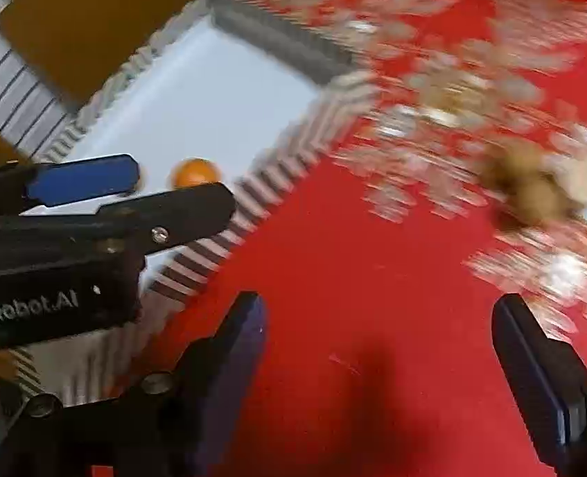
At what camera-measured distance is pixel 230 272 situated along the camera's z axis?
0.252 metres

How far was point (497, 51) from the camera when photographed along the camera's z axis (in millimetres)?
230

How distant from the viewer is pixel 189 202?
0.139m

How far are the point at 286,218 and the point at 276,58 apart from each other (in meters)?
0.142

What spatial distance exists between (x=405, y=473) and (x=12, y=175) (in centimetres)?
21.7

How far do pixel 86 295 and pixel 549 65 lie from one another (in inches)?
10.37

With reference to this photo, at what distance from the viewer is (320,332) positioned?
21.4cm

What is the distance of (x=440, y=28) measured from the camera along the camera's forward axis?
258mm

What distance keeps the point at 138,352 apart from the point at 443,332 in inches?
7.29

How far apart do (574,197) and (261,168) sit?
160mm

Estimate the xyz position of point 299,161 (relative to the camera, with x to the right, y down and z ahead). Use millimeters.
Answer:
(3, -44, 244)

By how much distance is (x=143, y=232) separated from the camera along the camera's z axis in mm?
122

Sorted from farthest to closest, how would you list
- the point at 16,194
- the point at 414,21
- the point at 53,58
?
the point at 53,58, the point at 414,21, the point at 16,194

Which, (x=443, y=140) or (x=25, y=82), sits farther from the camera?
(x=25, y=82)

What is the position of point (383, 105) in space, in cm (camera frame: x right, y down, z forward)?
(5.5, -8.3, 25.2)

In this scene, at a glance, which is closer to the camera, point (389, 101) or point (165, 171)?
point (389, 101)

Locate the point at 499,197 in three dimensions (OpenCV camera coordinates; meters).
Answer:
(0.104, -0.020, 0.197)

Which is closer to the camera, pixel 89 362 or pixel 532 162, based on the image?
pixel 532 162

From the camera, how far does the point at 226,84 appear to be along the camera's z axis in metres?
0.324

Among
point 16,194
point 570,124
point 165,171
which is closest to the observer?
point 16,194

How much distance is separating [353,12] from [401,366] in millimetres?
266

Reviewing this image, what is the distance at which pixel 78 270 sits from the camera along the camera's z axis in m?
0.086

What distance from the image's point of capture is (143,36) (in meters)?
0.665
